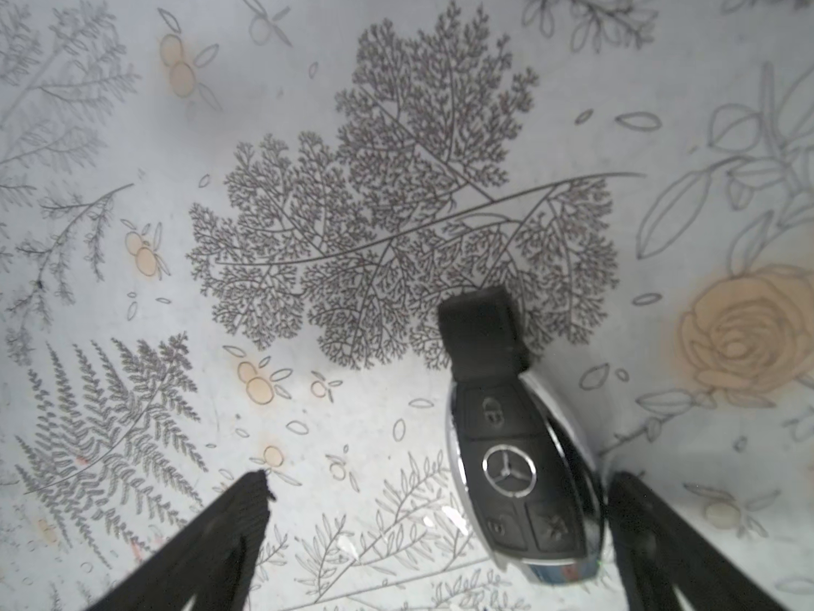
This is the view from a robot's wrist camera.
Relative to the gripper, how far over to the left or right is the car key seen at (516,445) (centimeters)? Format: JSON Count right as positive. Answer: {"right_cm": 1.9}
